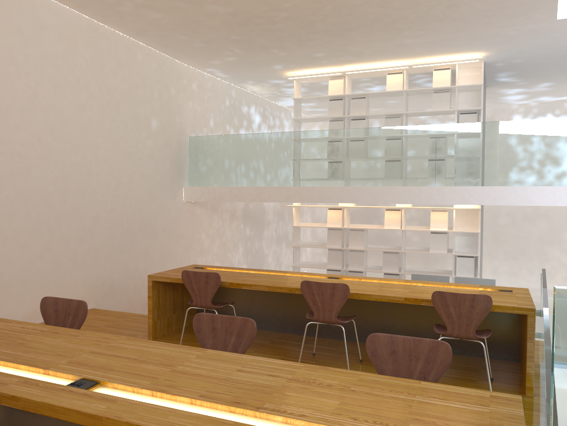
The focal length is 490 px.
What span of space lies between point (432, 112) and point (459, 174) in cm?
154

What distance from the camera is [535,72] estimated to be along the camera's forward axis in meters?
7.80

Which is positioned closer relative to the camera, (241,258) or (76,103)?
(76,103)

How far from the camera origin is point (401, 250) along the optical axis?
744 cm

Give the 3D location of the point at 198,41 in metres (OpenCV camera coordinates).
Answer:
(-1.12, -2.25, 6.46)

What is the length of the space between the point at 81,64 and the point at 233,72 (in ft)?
9.30

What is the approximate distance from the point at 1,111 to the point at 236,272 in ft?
8.88

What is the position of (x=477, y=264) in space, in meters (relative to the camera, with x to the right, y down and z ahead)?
(2.87, 0.76, 7.25)

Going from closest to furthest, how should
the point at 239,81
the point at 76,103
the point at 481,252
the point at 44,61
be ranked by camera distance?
the point at 44,61
the point at 76,103
the point at 481,252
the point at 239,81

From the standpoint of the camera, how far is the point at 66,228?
17.7 feet

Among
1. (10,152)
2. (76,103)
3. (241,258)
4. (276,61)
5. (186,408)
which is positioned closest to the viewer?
(186,408)

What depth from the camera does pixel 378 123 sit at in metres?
11.6

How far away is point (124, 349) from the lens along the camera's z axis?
2.35m

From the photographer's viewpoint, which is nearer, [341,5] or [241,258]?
[341,5]

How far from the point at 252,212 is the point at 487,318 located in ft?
19.9

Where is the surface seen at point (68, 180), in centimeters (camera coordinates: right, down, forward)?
(-237, -36, 543)

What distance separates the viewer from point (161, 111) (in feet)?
22.7

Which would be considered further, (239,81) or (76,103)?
(239,81)

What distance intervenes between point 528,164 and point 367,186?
1.88m

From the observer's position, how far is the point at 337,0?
518cm

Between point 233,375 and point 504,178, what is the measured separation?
15.9 ft

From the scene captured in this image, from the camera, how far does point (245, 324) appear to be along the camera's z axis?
2598 millimetres

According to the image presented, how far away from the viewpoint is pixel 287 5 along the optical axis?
535cm
